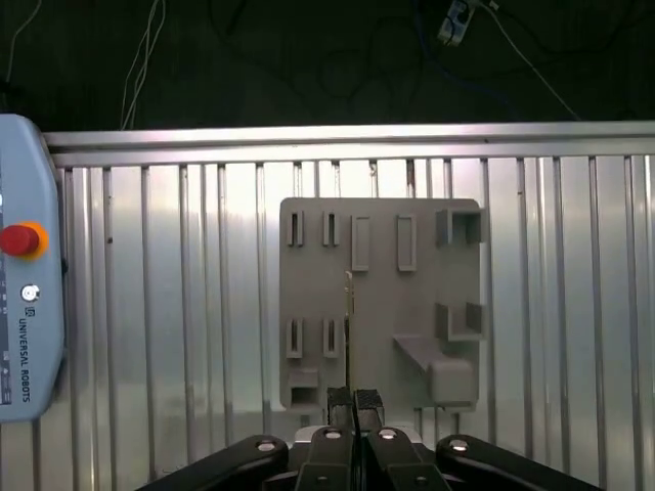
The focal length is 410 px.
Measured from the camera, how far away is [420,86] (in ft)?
4.14

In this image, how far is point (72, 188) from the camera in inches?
16.58

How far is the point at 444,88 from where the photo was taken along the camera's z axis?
126.7 centimetres

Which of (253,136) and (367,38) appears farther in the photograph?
(367,38)

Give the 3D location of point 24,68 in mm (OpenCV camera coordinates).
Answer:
(-929, -566, 1235)

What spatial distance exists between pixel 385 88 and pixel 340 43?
0.20m

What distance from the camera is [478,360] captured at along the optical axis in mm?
424

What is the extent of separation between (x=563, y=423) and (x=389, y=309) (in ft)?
0.74

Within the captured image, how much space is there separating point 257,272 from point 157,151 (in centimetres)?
16.4

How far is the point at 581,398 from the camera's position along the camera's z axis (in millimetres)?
430

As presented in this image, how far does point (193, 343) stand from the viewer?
0.42m

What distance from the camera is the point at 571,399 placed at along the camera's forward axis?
430 mm

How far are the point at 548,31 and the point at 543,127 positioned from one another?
113.6 centimetres

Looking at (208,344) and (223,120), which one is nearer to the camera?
(208,344)

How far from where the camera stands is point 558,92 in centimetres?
128.4

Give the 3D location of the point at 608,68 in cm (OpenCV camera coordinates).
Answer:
(91.0, -59.1, 129.0)

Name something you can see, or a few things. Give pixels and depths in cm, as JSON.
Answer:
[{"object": "teach pendant", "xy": [26, 297], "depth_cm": 38.2}]
